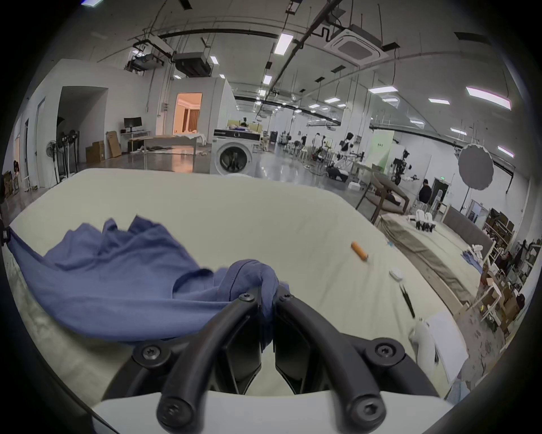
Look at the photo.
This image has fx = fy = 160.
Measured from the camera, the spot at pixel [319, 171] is 5267 mm away.
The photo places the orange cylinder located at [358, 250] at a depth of 442 mm.
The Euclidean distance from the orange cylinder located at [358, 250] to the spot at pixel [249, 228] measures 342 mm.
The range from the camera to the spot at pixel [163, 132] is 5005 mm.
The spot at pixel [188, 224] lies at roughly 418 mm from the camera.
